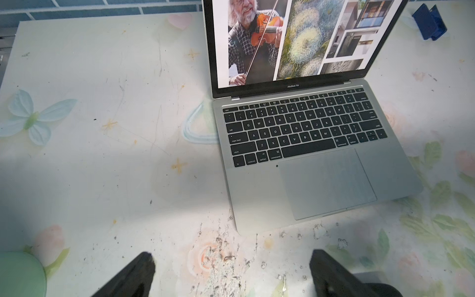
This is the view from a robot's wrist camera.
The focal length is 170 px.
Could the gripper sweep through the whole left half of the photo and hit the trackpad?
Options: no | yes

no

Is the trackpad farther from the left or right edge of the photo?
Options: left | right

left

Is it false that the laptop sits right of the photo's centre?
Options: yes | no

no

